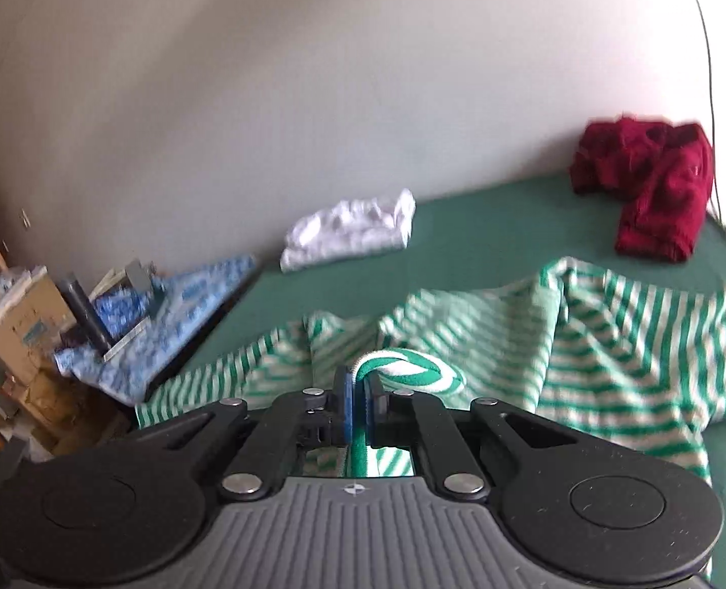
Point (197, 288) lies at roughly 852 mm from the camera.
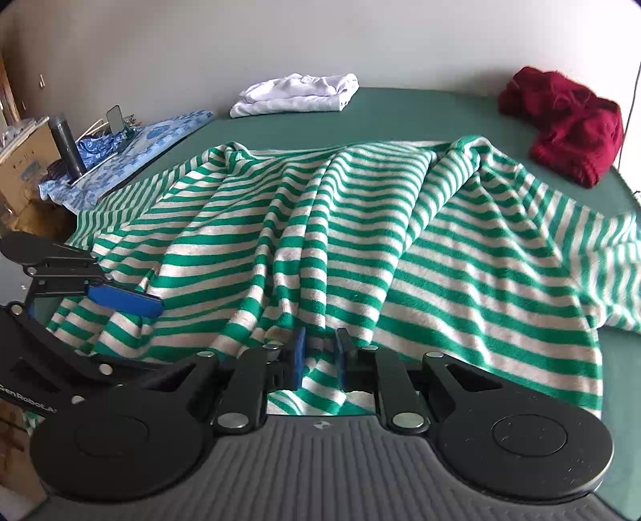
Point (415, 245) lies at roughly 216 mm from the camera.
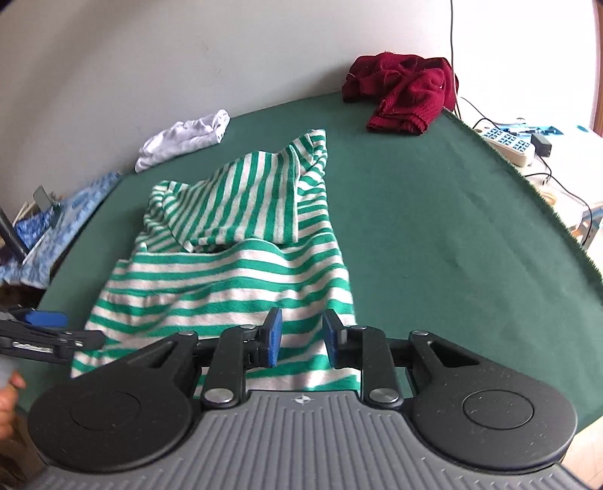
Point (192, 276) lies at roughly 236 mm from the camera.
